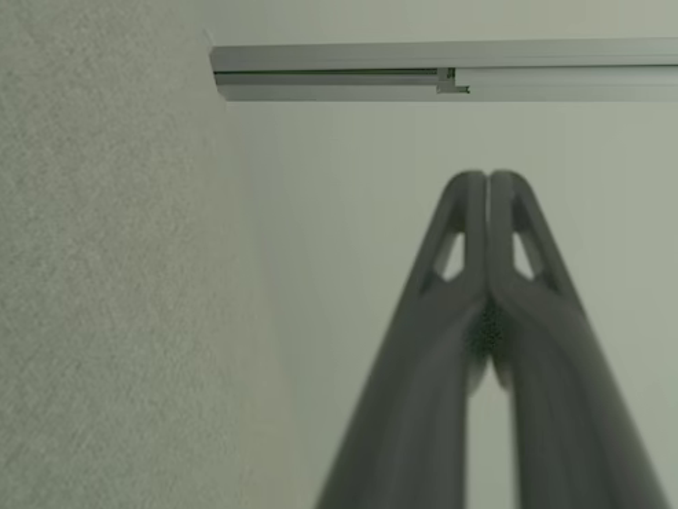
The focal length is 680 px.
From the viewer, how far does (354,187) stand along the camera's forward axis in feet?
2.620

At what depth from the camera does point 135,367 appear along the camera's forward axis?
12.90 inches

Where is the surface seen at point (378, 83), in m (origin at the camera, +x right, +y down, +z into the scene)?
(0.040, -0.183, 0.719)

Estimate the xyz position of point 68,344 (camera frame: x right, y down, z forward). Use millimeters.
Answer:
(-96, 31, 281)

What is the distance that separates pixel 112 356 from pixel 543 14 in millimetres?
513

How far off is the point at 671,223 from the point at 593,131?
0.165 metres

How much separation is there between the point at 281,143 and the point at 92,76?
0.493 m

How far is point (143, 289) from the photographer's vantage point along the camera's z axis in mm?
333

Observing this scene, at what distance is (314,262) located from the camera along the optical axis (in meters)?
0.869

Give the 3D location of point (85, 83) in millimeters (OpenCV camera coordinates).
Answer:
(-98, -68, 287)

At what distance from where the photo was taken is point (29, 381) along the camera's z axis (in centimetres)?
26.2

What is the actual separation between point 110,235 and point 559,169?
1.820 feet

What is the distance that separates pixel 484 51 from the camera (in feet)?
2.187

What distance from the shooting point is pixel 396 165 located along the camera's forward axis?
771 mm

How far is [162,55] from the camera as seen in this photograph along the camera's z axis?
1.158 ft

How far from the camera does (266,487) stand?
1.640 ft

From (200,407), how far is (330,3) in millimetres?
428
